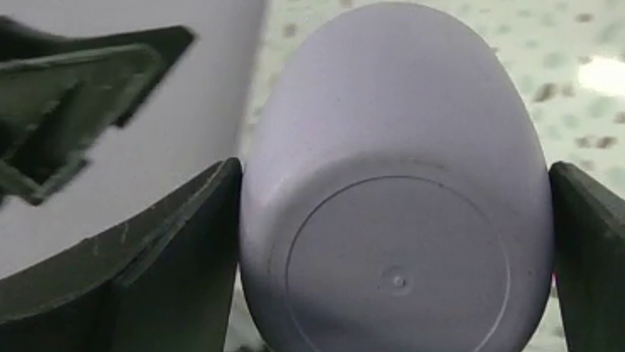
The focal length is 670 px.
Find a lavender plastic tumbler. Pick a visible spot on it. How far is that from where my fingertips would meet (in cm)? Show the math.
Where the fingertips would meet: pixel (396, 180), depth ~ 14.9 cm
Lavender plastic tumbler: pixel (395, 242), depth ~ 11.1 cm
Forward = object depth - fingertip depth = 11.1 - 14.9 = -3.8 cm
Right of the fingertips ~ 0.0 cm
Down from the fingertips ~ 0.6 cm
Distance = sqrt(forward**2 + right**2 + down**2) = sqrt((-3.8)**2 + 0.0**2 + 0.6**2) = 3.8 cm
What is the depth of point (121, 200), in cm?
79.4
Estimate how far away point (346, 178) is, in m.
0.107
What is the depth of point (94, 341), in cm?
7.3
